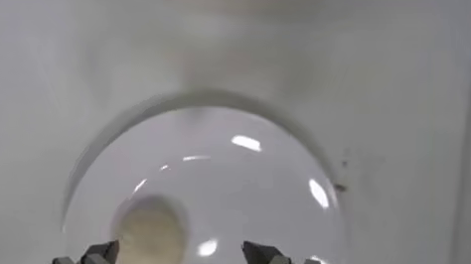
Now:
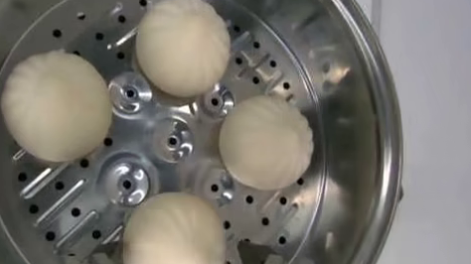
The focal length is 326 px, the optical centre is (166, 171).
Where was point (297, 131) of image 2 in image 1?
out of view
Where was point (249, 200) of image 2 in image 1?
out of view
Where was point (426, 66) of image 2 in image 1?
out of view
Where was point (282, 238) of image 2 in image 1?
out of view
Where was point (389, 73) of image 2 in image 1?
out of view
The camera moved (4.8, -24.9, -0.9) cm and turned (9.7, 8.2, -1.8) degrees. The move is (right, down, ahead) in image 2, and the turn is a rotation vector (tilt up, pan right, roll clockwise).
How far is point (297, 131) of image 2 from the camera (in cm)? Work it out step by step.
Match in image 1: out of view, so can't triangulate
Depth by eye ≈ 23.0 cm
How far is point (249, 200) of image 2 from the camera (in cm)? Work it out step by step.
Match in image 1: out of view, so can't triangulate
Depth by eye ≈ 27.6 cm
